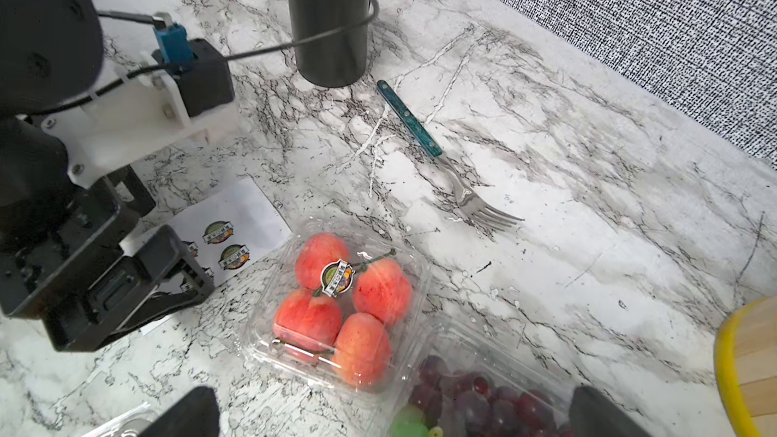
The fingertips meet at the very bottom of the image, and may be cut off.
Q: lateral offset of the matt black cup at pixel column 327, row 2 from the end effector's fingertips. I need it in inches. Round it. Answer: left: 3 in
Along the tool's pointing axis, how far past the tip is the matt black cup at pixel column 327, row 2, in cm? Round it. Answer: approximately 32 cm
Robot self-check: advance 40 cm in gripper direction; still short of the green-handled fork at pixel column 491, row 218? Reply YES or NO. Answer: NO
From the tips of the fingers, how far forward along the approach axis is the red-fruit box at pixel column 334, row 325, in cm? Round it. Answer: approximately 11 cm
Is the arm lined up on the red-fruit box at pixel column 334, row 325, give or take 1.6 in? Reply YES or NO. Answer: NO
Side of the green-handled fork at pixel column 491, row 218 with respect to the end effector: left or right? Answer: right
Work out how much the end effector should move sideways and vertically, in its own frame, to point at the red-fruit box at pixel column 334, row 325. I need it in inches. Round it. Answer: left: 2 in and down: 3 in
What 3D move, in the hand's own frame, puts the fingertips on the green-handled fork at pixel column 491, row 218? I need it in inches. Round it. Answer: right: 3 in, down: 3 in and forward: 9 in
